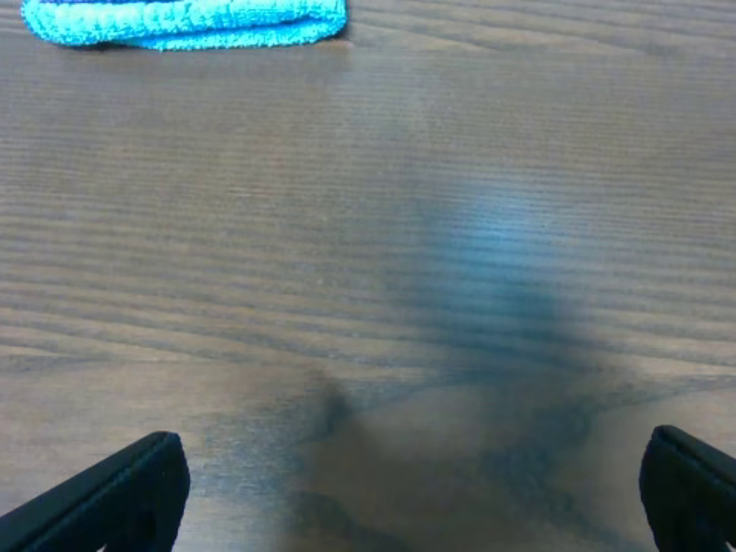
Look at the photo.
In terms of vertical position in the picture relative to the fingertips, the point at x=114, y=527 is further down.
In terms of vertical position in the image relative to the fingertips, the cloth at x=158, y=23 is further up.
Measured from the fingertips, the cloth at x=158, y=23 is 25.8 centimetres away.
